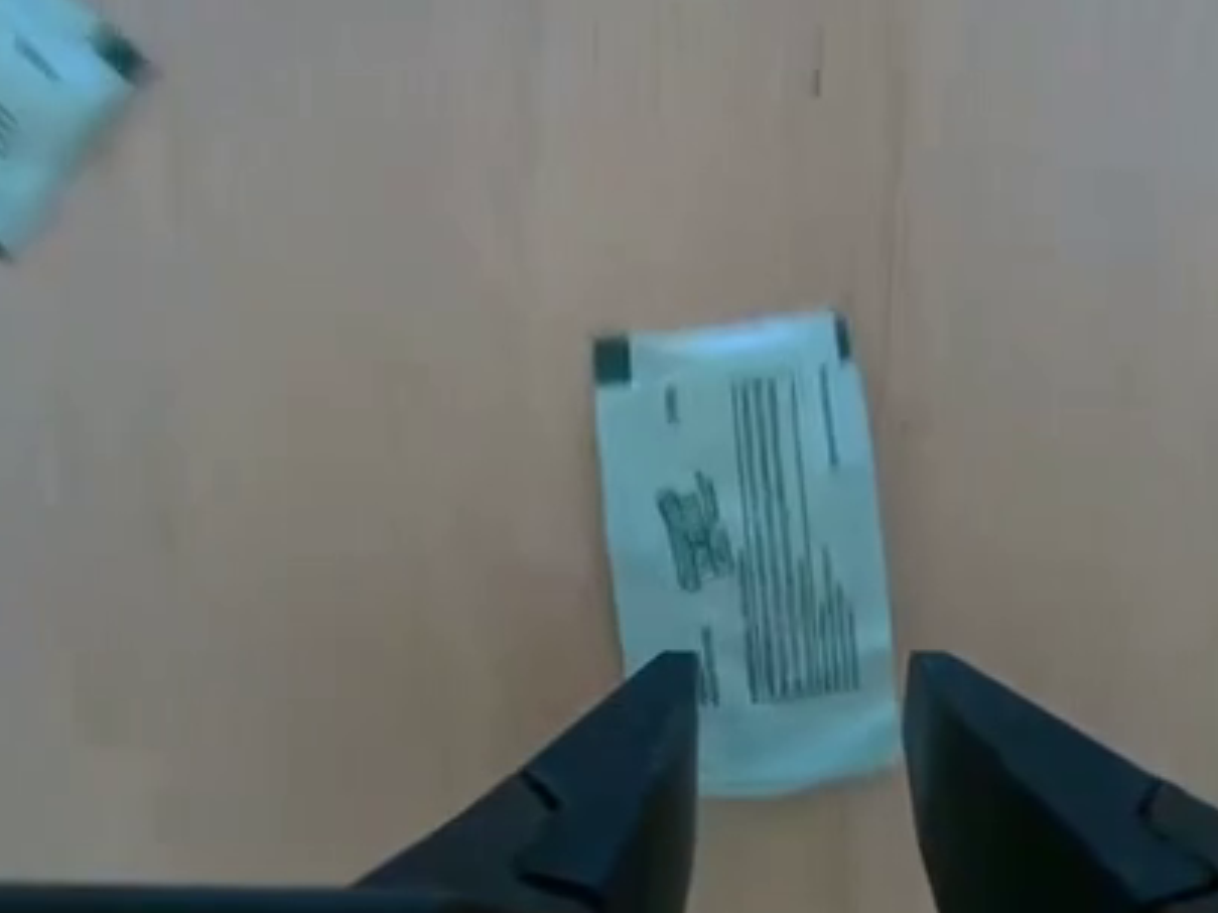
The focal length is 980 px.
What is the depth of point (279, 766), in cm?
13.1
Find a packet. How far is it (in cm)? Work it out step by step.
Position in the image: (748, 548)
Opposite edges: (717, 328), (776, 793)
Span in the image = sqrt((776 - 717)**2 + (793 - 328)**2) = 469 px
Physical span ~ 6.1 cm
Depth = focal length * physical span / span in the image = 980 * 6.1 / 469 = 12.7 cm
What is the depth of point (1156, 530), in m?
0.128
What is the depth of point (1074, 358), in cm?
12.8
